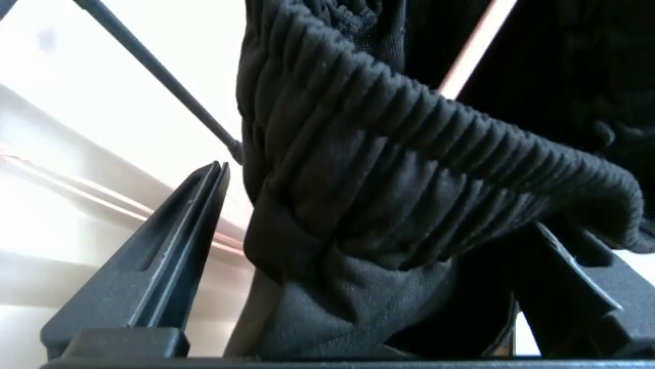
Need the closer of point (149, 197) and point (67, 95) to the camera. point (67, 95)
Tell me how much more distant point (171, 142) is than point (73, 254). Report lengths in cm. 27.3 cm
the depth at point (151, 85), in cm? 77.1 cm
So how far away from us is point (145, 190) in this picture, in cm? 78.1 cm
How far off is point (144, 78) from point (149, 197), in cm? 27.4 cm
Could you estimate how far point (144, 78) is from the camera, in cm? 75.1 cm
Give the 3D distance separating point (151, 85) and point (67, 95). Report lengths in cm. 19.4 cm
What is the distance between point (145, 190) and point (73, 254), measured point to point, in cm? 20.7 cm
